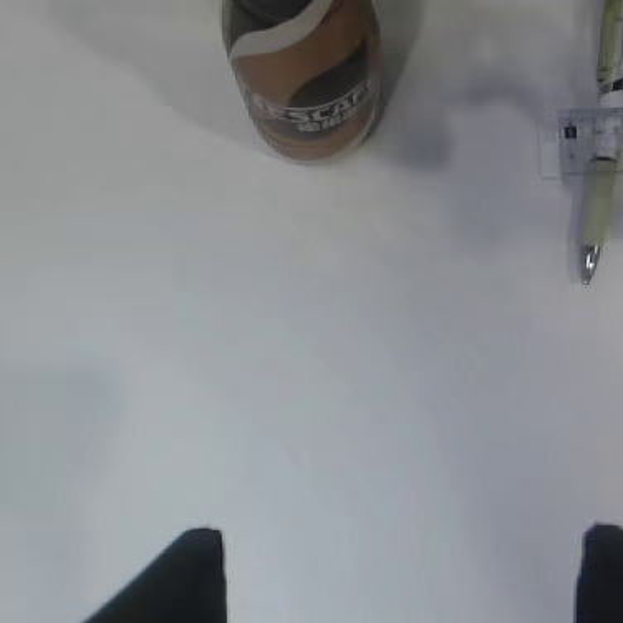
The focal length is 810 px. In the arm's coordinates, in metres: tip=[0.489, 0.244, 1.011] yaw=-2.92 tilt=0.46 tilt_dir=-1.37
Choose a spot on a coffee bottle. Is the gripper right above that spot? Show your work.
Coffee bottle: pixel (305, 57)
Spot straight below the gripper: (386, 494)
Offset right in the image ≈ -0.029 m
Offset up in the image ≈ 0.148 m
Image right, in the arm's axes = (cos(yaw), sin(yaw)) = (cos(-2.92), sin(-2.92)) = (-0.976, -0.220)
Image up, in the arm's axes = (-sin(yaw), cos(yaw)) = (0.220, -0.976)
Move = offset right × image right + offset up × image up = -0.029 × (-0.976, -0.220) + 0.148 × (0.220, -0.976) = (0.061, -0.138) m
Target = tip + move = (0.489, 0.244) + (0.061, -0.138) = (0.550, 0.106) m
Distance to move = √(0.061² + (-0.138)²) = 0.151 m
Lined up (within 0.02 m)? 0.151 ≥ 0.02, so no
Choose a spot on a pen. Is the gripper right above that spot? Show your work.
Pen: pixel (607, 149)
Spot straight below the gripper: (386, 494)
Offset right in the image ≈ 0.095 m
Offset up in the image ≈ 0.152 m
Image right, in the arm's axes = (cos(yaw), sin(yaw)) = (cos(-2.92), sin(-2.92)) = (-0.976, -0.220)
Image up, in the arm's axes = (-sin(yaw), cos(yaw)) = (0.220, -0.976)
Move = offset right × image right + offset up × image up = 0.095 × (-0.976, -0.220) + 0.152 × (0.220, -0.976) = (-0.059, -0.169) m
Target = tip + move = (0.489, 0.244) + (-0.059, -0.169) = (0.430, 0.075) m
Distance to move = √((-0.059)² + (-0.169)²) = 0.179 m
Lined up (within 0.02 m)? 0.179 ≥ 0.02, so no
